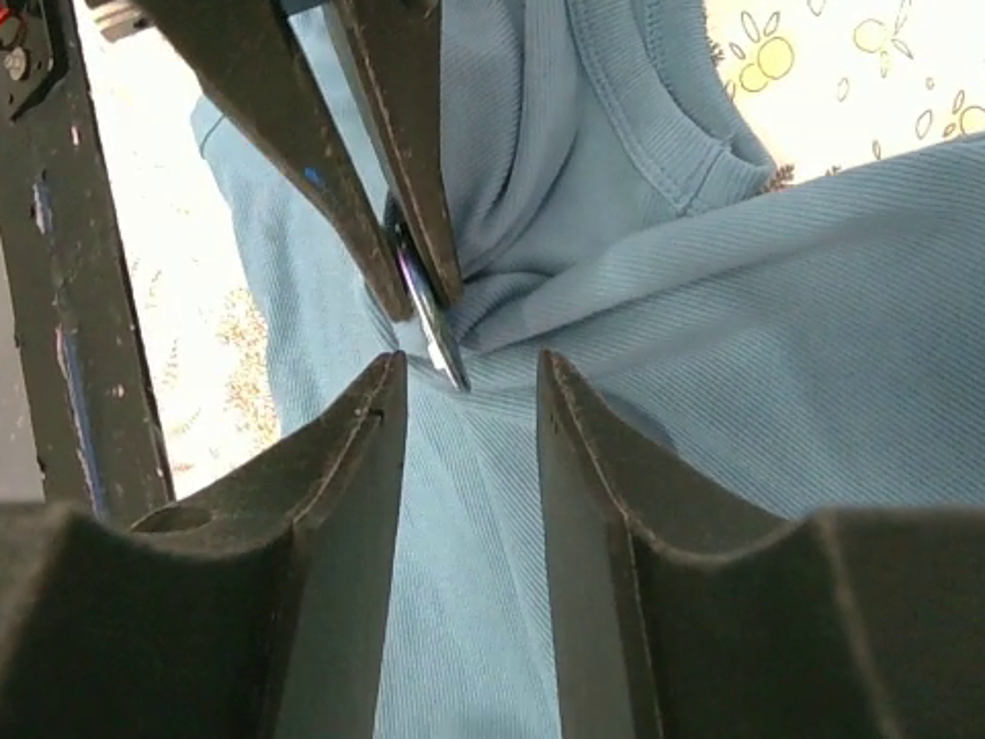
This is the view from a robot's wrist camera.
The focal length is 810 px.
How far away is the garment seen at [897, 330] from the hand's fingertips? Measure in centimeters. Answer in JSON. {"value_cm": 11.8}
